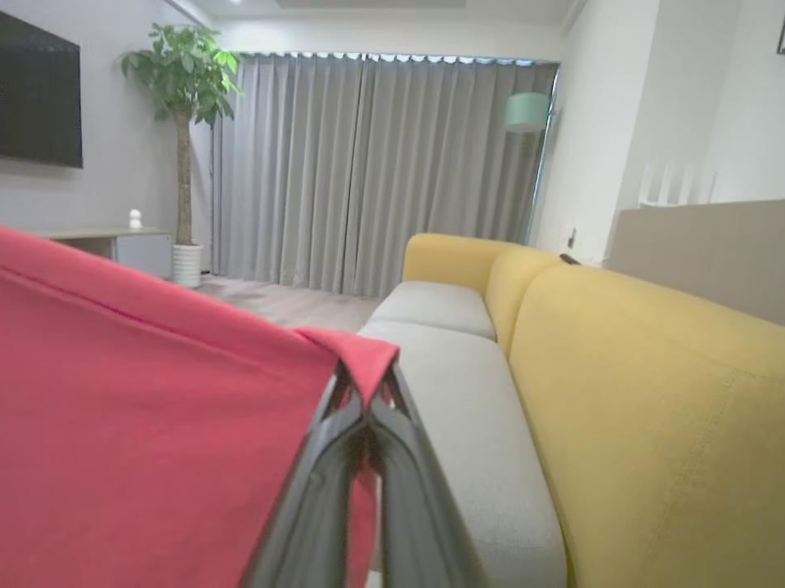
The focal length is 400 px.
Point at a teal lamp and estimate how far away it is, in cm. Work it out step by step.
Pixel: (526, 110)
Edge pixels: (504, 110), (547, 115)
Size in pixels = √((547 − 504)² + (115 − 110)²) = 43 px
Actual size ≈ 28.5 cm
Depth = focal length × actual size ÷ size in pixels = 400 × 28.5 ÷ 43 = 265.1 cm
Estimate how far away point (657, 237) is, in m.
1.193
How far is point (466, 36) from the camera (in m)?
3.129
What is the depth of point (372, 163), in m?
3.500
